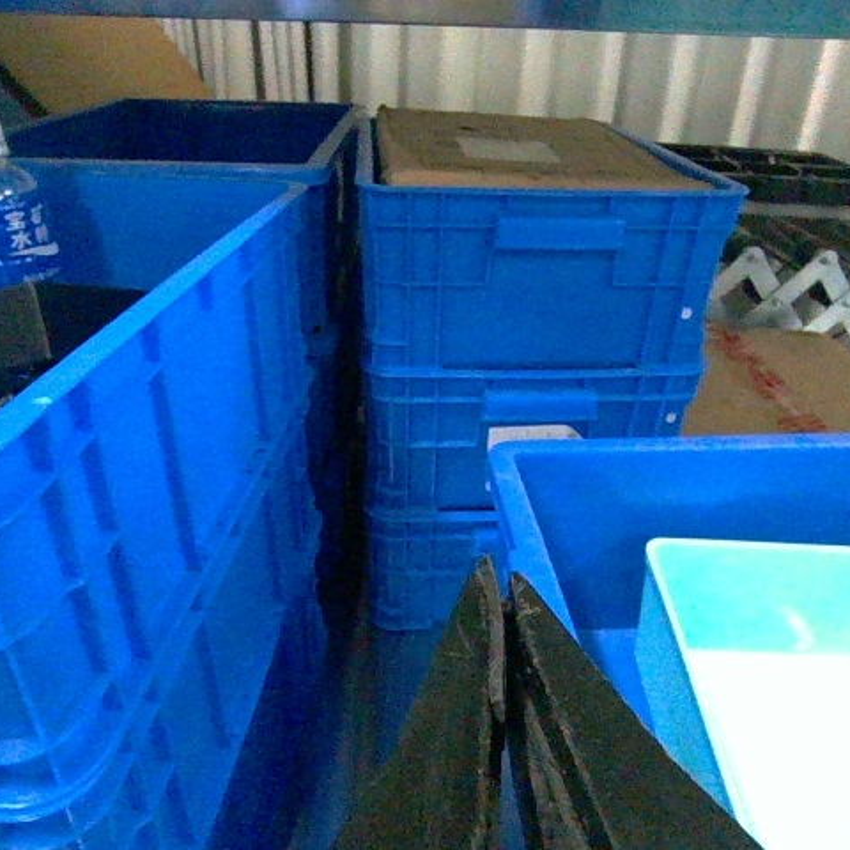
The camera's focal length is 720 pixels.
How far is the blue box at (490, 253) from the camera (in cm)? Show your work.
Real size ≈ 30.1 cm
Edge pixels: (363, 247), (715, 265)
Apparent size = √((715 - 363)² + (265 - 247)²) = 352 px
Distance from the camera = focal length · real size / apparent size = 720 · 30.1 / 352 = 61.6 cm
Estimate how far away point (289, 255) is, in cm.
53.3
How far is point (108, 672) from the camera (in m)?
0.303
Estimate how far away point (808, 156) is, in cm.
136.9
